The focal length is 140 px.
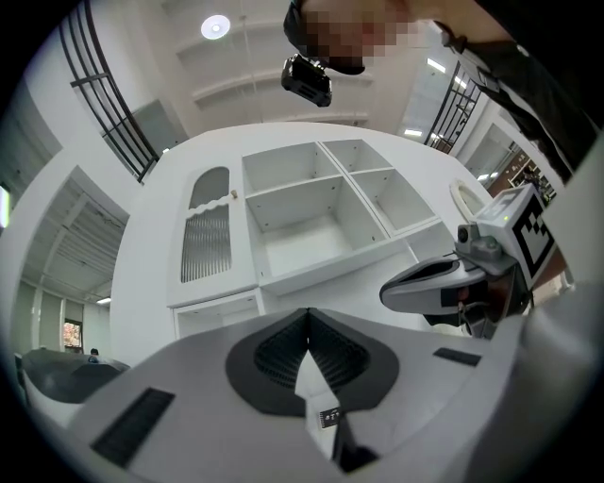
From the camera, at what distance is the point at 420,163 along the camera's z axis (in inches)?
40.13

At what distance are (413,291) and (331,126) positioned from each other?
1783 mm

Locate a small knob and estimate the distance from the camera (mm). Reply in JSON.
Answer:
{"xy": [234, 196], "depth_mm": 463}

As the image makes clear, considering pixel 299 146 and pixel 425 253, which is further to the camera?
pixel 299 146

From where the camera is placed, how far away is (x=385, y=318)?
0.51 m

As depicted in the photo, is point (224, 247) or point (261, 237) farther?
point (261, 237)

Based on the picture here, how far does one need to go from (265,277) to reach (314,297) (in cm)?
23.2

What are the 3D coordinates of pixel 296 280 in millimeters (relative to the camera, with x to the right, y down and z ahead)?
(-19, 118, 418)

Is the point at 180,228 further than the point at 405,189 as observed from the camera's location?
No

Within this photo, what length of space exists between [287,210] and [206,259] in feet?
1.23

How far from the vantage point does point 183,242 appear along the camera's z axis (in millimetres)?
397

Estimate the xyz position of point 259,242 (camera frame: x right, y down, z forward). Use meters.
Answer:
(-0.165, 0.006, 0.521)

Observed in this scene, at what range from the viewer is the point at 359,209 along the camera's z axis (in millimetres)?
502

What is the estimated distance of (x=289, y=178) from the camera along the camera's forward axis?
0.83 m

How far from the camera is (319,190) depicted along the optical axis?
22.30 inches

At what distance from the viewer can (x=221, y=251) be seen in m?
0.38

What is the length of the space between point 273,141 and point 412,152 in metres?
1.40

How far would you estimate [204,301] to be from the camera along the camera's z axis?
330 millimetres
